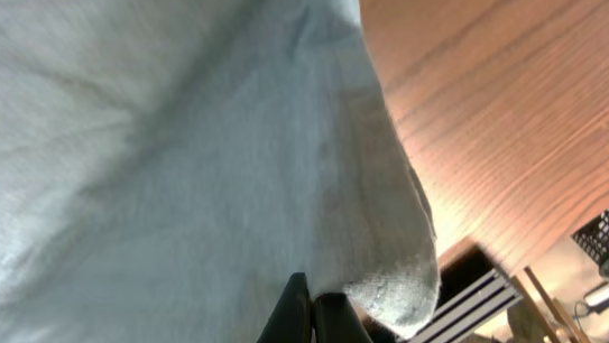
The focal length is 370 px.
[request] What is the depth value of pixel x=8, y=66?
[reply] Depth: 6 inches.
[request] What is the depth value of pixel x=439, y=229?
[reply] Depth: 11 inches.
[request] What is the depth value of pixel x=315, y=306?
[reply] Depth: 3 inches.
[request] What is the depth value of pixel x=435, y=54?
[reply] Depth: 8 inches.
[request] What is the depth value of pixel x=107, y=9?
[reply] Depth: 6 inches.
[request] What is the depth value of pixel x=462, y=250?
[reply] Depth: 11 inches.
